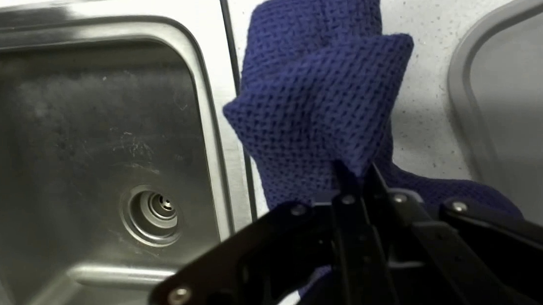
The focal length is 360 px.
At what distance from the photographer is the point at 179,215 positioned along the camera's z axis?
1.996 ft

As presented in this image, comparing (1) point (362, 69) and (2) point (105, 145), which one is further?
(2) point (105, 145)

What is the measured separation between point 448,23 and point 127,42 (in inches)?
12.37

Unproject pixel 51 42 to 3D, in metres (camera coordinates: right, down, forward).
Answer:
(-0.236, -0.118, 0.396)

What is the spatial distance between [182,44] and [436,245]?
328mm

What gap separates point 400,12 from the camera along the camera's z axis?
302 mm

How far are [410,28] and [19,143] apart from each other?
0.616 m

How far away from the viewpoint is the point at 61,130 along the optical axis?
1.928 feet

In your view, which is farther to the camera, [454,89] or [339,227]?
[454,89]

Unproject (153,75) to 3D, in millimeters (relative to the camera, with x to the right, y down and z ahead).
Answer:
(-166, -109, 513)

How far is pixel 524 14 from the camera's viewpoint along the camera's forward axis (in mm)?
271

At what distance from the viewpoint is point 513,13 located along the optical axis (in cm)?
26.7

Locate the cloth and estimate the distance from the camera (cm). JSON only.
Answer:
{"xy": [315, 96], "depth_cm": 14.0}

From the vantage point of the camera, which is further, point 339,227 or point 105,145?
point 105,145

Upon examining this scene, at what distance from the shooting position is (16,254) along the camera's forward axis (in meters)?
0.595

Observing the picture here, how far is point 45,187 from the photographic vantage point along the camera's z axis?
2.066 ft

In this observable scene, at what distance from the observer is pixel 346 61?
0.449ft
